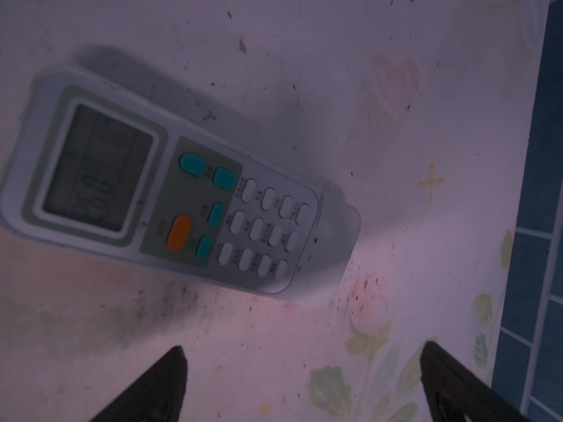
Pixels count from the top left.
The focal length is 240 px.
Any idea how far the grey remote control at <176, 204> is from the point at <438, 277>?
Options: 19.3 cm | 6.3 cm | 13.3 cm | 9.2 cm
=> 19.3 cm
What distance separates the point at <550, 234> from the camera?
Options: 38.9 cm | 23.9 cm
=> 23.9 cm
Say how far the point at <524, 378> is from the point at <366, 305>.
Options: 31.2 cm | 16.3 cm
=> 31.2 cm
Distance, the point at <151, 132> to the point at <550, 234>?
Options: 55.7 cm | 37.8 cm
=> 37.8 cm
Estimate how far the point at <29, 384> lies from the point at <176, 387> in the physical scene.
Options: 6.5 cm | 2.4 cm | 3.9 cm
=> 6.5 cm
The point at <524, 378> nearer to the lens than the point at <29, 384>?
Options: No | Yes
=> No
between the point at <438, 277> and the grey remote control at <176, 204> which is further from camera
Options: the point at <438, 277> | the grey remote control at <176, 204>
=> the point at <438, 277>
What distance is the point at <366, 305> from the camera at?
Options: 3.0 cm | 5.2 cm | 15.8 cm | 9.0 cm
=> 15.8 cm
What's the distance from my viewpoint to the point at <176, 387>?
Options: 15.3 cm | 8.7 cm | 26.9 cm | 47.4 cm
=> 8.7 cm
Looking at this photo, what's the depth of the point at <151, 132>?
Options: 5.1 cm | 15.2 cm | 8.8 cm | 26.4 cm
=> 8.8 cm
